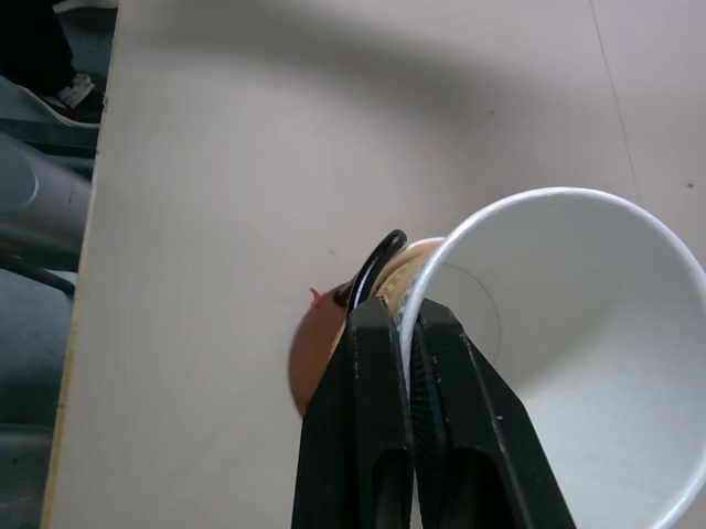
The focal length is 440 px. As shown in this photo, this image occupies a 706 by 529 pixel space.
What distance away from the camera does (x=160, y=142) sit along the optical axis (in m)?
0.268

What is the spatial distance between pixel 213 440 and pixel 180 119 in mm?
195

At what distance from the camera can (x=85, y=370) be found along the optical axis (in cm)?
22.6

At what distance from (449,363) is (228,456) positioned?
0.200 meters

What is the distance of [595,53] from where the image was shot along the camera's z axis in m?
0.388

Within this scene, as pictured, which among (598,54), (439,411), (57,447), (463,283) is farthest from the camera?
(598,54)

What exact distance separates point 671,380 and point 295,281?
0.660 ft

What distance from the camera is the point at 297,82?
30.2 cm

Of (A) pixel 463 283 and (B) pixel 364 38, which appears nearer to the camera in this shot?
(A) pixel 463 283

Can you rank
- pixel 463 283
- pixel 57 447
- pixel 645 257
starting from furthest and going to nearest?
pixel 57 447, pixel 463 283, pixel 645 257

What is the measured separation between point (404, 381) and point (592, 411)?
2.60 inches

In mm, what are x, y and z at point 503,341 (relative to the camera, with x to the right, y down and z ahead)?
(50, 24, 138)

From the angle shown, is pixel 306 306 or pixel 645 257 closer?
pixel 645 257

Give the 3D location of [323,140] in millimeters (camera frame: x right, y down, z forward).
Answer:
(-16, -84, 294)

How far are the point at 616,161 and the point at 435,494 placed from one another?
383 millimetres

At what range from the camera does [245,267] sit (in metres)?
0.259

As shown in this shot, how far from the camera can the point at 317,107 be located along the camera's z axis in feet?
0.985

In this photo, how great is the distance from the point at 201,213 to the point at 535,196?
0.736ft

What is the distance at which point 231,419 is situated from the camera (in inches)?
9.23

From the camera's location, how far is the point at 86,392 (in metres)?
0.224

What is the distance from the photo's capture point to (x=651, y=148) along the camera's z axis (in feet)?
1.223

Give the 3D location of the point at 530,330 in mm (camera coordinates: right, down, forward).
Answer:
(55, 20, 129)
